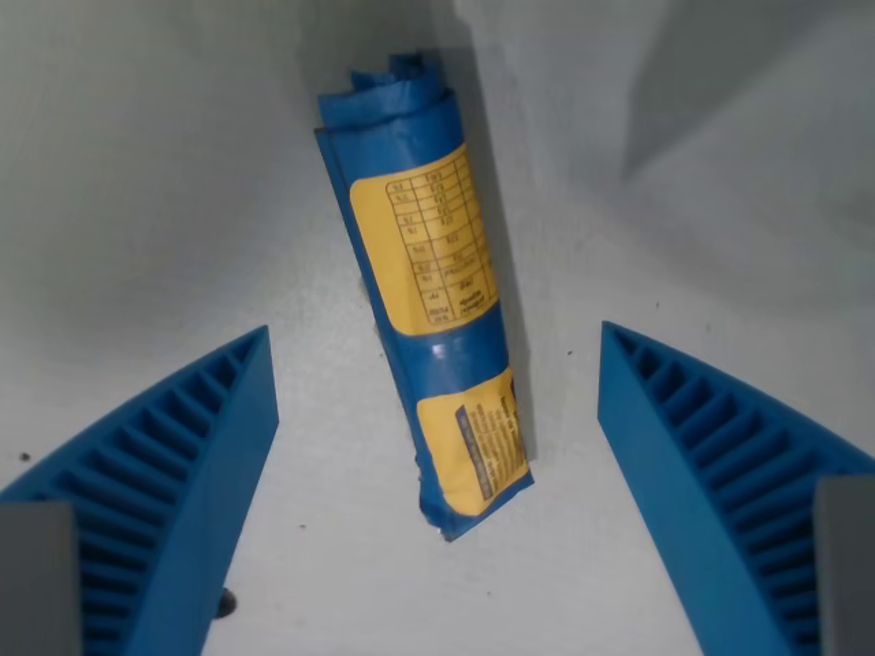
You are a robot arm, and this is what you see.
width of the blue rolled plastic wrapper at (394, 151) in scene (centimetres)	3.7
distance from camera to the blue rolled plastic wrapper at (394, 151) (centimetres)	21.7
